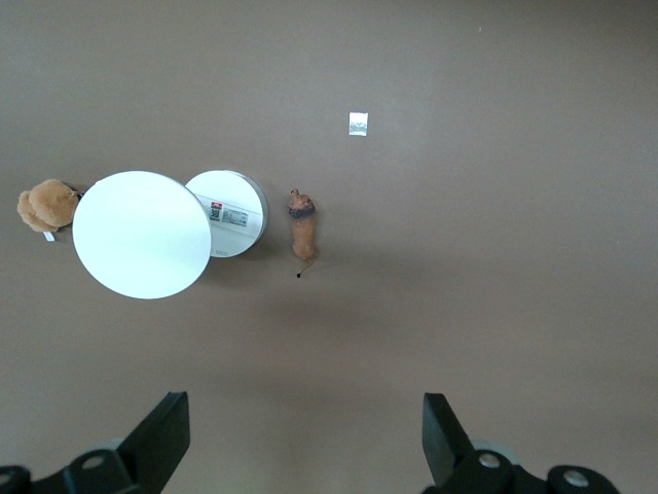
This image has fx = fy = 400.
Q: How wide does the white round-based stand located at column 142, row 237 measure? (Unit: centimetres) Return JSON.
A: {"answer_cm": 11.7}
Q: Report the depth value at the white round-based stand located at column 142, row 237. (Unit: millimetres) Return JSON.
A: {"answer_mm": 354}
